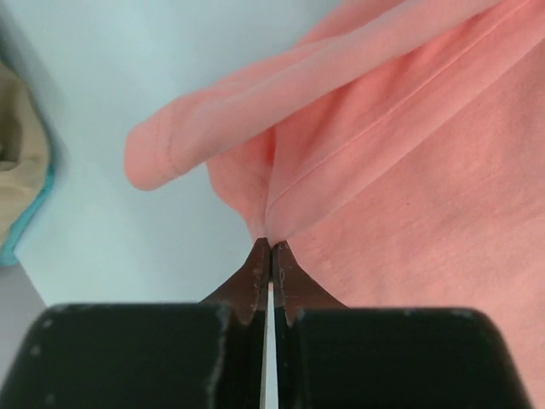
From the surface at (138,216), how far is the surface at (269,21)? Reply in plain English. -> The vector from the surface at (138,216) to the surface at (269,21) has a length of 15.6 cm.
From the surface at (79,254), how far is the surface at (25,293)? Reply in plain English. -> The vector from the surface at (79,254) to the surface at (25,293) has a length of 17.6 cm.
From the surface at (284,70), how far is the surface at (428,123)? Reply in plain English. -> The vector from the surface at (284,70) to the surface at (428,123) has a length of 6.7 cm.
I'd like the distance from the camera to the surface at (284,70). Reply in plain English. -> The distance from the camera to the surface at (284,70) is 14.4 cm.
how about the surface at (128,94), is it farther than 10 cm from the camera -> Yes
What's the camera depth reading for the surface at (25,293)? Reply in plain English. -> The camera sees the surface at (25,293) at a depth of 38.9 cm.
